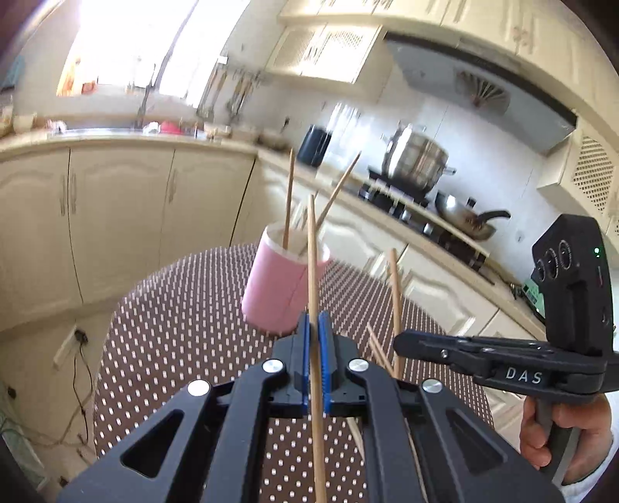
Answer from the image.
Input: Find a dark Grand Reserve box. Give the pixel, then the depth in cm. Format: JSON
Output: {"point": null, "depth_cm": null}
Input: What distance separates the cup seen at (279, 294) from the camera (cm)? Format: JSON
Output: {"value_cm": 26.4}
Input: Figure out whether the point at (224, 264) or the steel pot seen at (418, 159) is nearer the camera. Format: JSON
Output: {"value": "point at (224, 264)"}
Input: At which pixel can you see a pan, and how far away, in cm? Format: JSON
Output: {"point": [464, 224], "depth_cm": 76.5}
Input: What's the z-distance of the point at (254, 59) from the camera (cm)? Format: JSON
Output: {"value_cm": 111.7}
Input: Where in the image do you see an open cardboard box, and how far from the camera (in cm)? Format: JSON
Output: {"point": null, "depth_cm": null}
